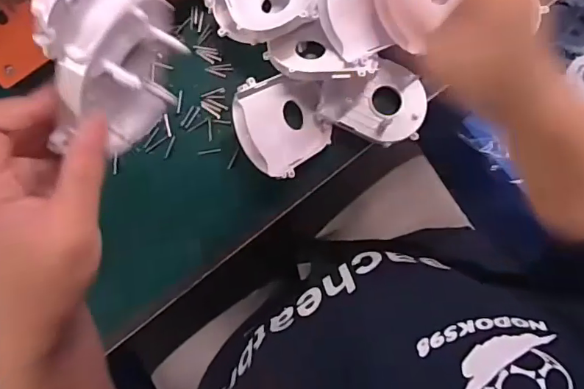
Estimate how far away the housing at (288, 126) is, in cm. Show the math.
Endpoints: (280, 74), (280, 179)
Actual span ≈ 7.8 cm
Apparent span = 179 - 74 = 105 px
Focal length ≈ 480 px
Distance = focal length * actual span / apparent span = 480 * 7.8 / 105 = 35.7 cm
